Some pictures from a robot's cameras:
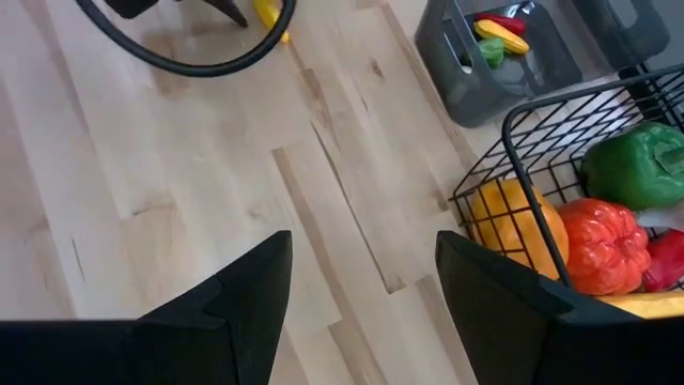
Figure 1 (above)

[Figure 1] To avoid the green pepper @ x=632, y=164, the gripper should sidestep left.
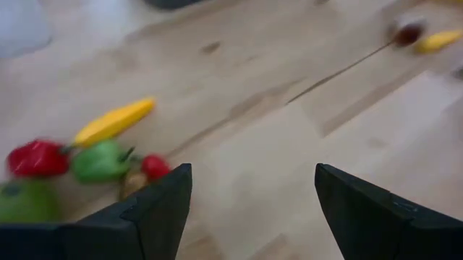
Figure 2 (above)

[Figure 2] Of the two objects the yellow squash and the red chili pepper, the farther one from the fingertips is the red chili pepper.
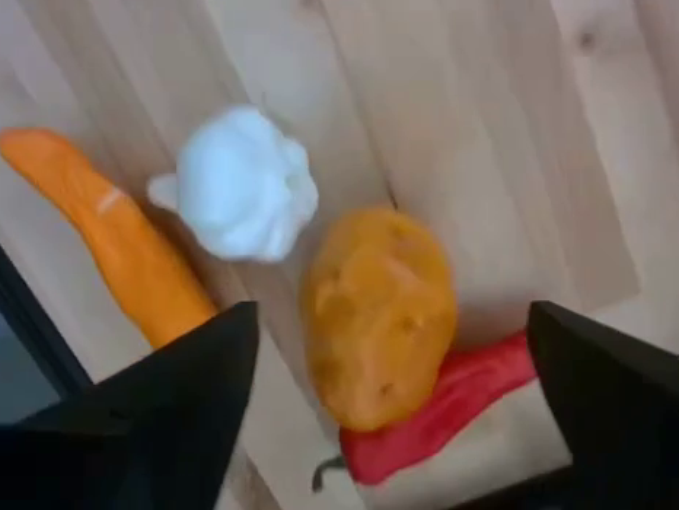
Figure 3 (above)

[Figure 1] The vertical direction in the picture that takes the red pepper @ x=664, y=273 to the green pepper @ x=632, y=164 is up.
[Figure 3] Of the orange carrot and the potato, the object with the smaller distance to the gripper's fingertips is the potato.
